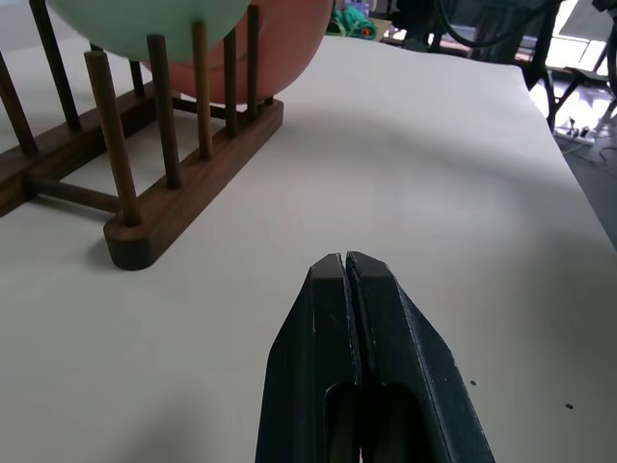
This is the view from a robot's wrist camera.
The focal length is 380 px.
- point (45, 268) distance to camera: 18 centimetres
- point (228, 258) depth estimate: 20 centimetres
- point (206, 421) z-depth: 13 centimetres
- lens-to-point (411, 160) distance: 31 centimetres
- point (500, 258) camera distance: 22 centimetres
